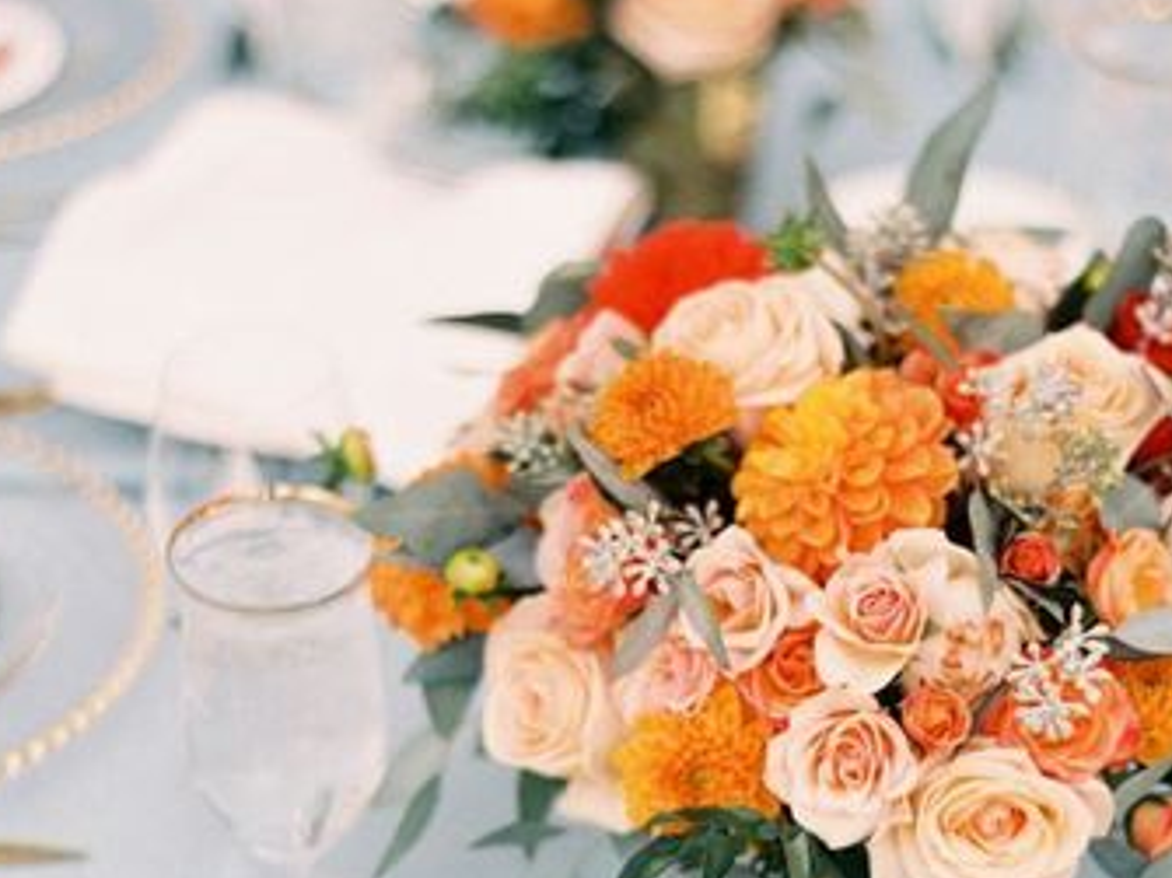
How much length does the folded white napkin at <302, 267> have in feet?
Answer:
0.8
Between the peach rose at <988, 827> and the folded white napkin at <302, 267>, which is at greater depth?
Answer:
folded white napkin
